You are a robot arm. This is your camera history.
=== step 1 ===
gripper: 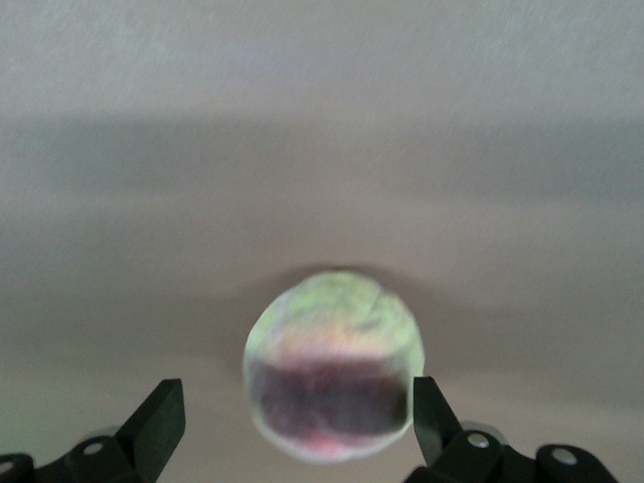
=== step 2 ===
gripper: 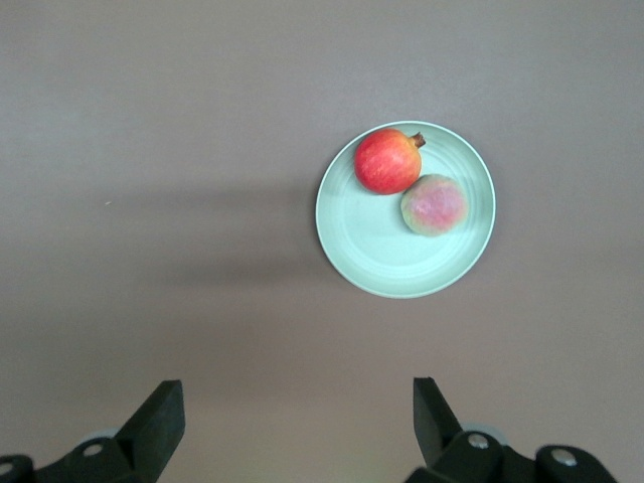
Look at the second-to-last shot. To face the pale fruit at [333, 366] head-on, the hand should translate 0.6 inches right and 0.6 inches up.
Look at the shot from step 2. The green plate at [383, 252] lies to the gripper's right.
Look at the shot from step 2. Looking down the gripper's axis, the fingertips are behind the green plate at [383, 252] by 14.0 inches.
